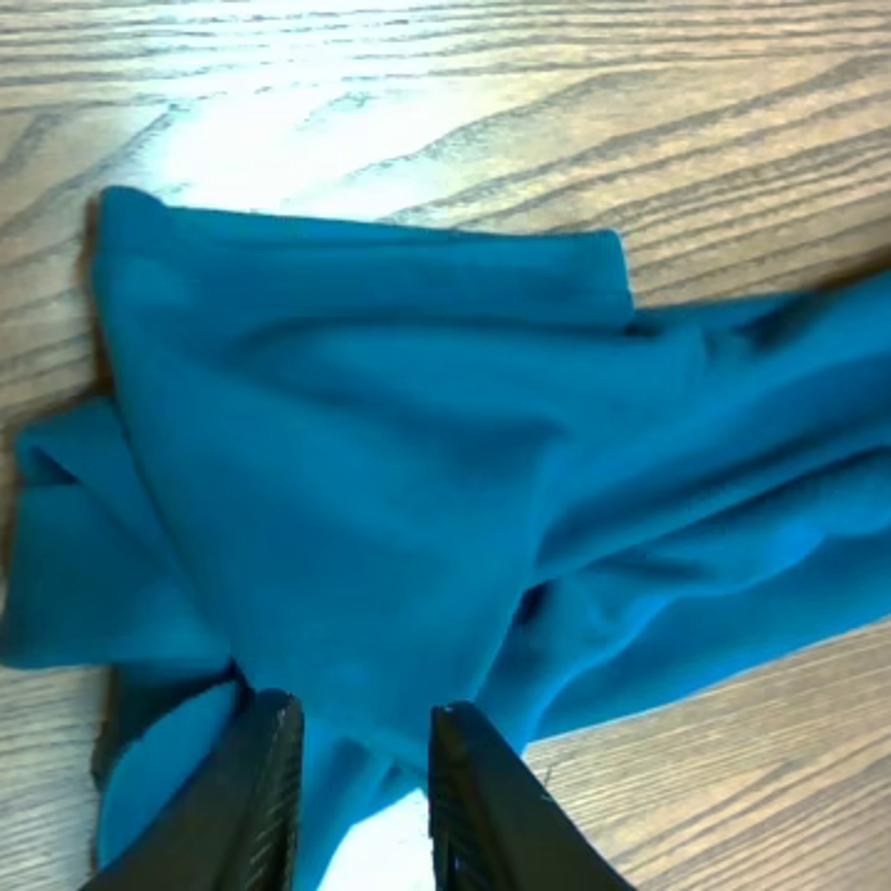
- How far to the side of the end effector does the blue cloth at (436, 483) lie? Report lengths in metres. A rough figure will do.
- I'd say 0.02 metres to the right.
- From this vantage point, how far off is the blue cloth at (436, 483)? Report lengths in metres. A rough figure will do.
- Depth: 0.23 metres.
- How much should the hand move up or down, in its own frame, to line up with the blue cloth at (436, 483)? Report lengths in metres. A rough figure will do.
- Go 0.04 metres down.
